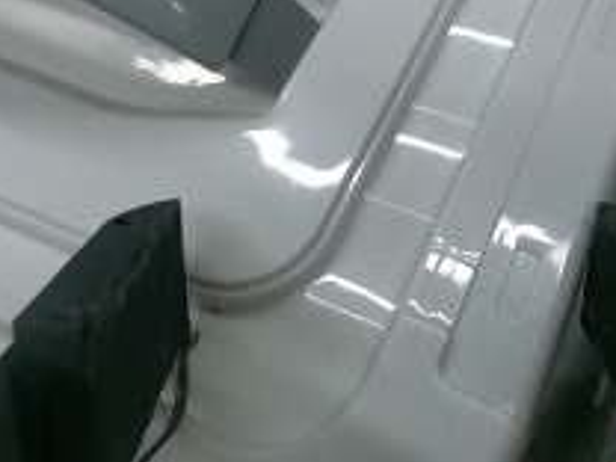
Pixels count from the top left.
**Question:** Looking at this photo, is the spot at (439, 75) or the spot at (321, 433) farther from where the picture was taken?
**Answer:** spot at (439, 75)

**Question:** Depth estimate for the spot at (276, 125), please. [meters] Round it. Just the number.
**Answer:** 0.11

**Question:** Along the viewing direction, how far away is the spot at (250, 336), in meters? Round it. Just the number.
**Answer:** 0.10

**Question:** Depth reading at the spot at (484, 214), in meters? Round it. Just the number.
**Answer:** 0.10

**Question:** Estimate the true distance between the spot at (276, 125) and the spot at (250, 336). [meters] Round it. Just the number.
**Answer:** 0.04

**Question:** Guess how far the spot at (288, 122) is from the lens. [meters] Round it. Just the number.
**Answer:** 0.11

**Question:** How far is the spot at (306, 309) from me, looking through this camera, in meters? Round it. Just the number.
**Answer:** 0.10

